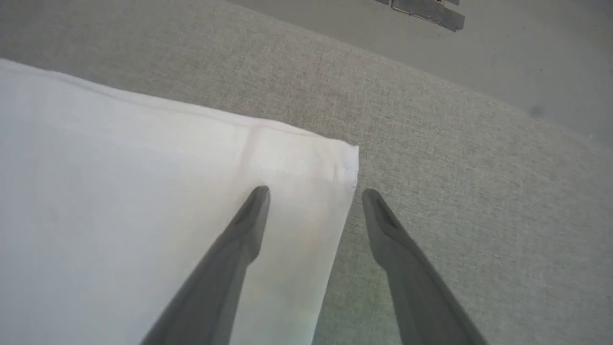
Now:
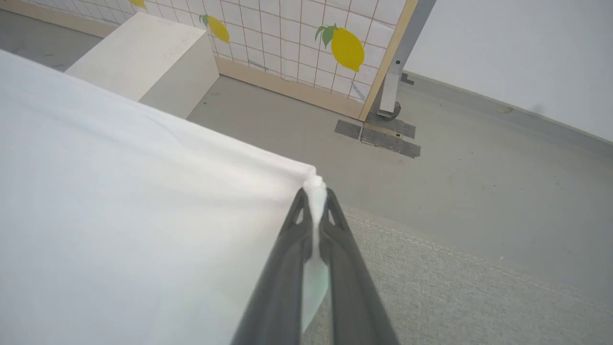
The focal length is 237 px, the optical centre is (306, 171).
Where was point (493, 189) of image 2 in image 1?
[538, 72]
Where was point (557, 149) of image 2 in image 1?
out of view
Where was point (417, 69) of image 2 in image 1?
out of view
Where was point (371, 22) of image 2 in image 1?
out of view
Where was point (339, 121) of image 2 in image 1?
out of view
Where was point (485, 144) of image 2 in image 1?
[541, 16]
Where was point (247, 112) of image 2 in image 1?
out of view
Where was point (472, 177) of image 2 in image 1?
[519, 57]
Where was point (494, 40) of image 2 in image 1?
out of view
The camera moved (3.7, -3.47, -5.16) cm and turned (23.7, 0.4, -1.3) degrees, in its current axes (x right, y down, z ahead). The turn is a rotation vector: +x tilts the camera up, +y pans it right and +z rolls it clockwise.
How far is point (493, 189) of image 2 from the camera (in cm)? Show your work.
Same point in image 1: (538, 72)
Lens distortion: too large to triangulate
Depth by eye: about 63.3 cm
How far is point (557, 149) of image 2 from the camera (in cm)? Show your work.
Same point in image 1: out of view, so can't triangulate
Depth by eye: about 72.2 cm
